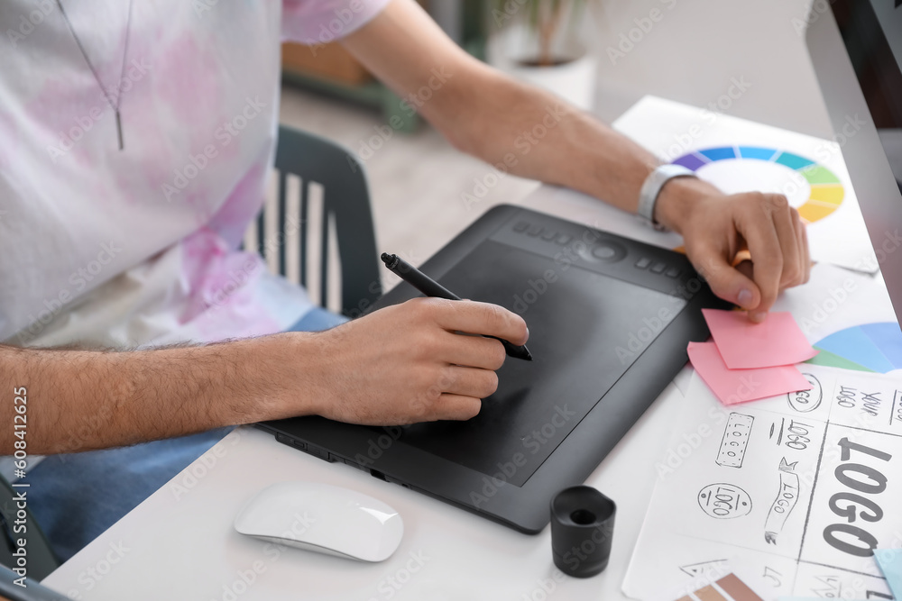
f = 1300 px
Query: Find the depth of the stylus pen. Answer in inches. A rough figure will do. Format: JSON
Result: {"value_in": 36}
Query: What is the maximum extent of the pink sticky note near 742,377? Answer in inches. A rough figure will do. Format: JSON
Result: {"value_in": 3}
Query: Work out how long the white computer mouse is. Answer in inches. A rough figure will do. Format: JSON
Result: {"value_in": 4}
Query: Tell me if the black cylindrical container is wider than 2 inches. Format: JSON
Result: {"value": false}
Query: What is the maximum extent of the black cylindrical container? Answer in inches. A rough figure will do. Format: JSON
Result: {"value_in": 2}
Query: How far is the white computer mouse from me, looking through this camera? Answer in inches. A rough figure will do. Format: JSON
Result: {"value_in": 32}
